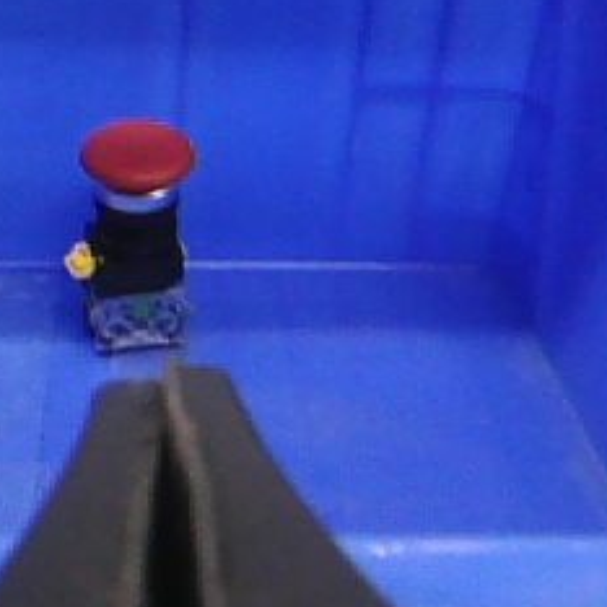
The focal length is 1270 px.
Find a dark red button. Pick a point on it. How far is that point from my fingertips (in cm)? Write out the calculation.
Where the fingertips would meet: at (166, 468), depth ≈ 11.7 cm
Dark red button: at (138, 156), depth ≈ 40.7 cm
Forward = object depth - fingertip depth = 40.7 - 11.7 = 29.0 cm
Right of the fingertips ≈ -0.7 cm
Down from the fingertips ≈ -2.1 cm
Straight-line distance = √(forward² + right² + down²) = √(29.0² + (-0.7)² + (-2.1)²) = 29.1 cm
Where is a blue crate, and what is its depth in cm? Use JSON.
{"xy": [582, 281], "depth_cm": 40.6}
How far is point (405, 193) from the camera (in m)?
0.46
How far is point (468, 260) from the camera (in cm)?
47.6
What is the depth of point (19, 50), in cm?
43.4
